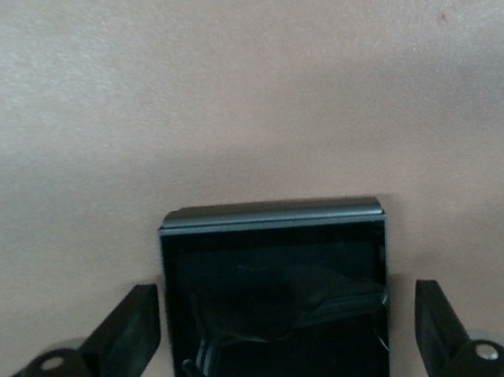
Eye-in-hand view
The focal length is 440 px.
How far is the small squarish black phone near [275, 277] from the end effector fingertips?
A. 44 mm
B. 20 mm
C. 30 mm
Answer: C. 30 mm
